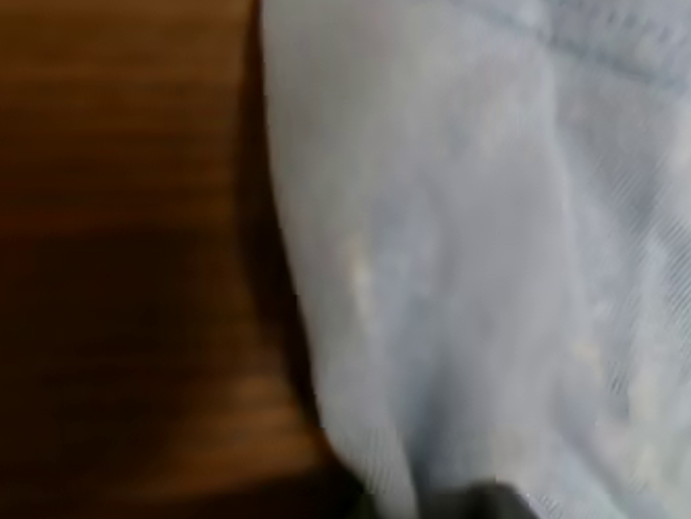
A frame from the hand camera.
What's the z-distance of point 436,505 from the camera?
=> roughly 9.4cm
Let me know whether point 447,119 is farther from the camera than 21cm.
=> no
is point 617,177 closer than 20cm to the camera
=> yes
